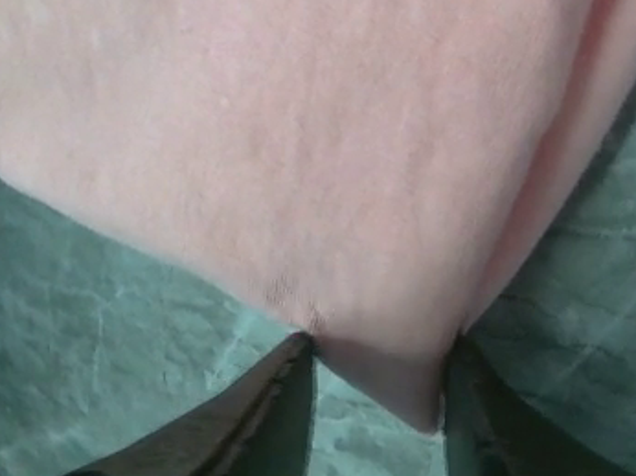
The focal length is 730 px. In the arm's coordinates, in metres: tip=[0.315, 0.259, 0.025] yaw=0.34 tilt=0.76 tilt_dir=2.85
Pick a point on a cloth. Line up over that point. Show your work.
Cloth: at (320, 63)
Spot straight below the gripper: (376, 350)
Error right in the image ≈ -0.010 m
Error up in the image ≈ 0.058 m
Image right, in the arm's axes = (cos(yaw), sin(yaw)) = (cos(0.34), sin(0.34)) = (0.943, 0.333)
Image up, in the arm's axes = (-sin(yaw), cos(yaw)) = (-0.333, 0.943)
Move = error right · image right + error up · image up = -0.010 · (0.943, 0.333) + 0.058 · (-0.333, 0.943) = (-0.029, 0.051) m
New position = tip + move = (0.315, 0.259) + (-0.029, 0.051) = (0.286, 0.310) m
Distance to move = √((-0.029)² + 0.051²) = 0.059 m
Lined up to begin with (within 0.02 m)? 0.059 ≥ 0.02, so no
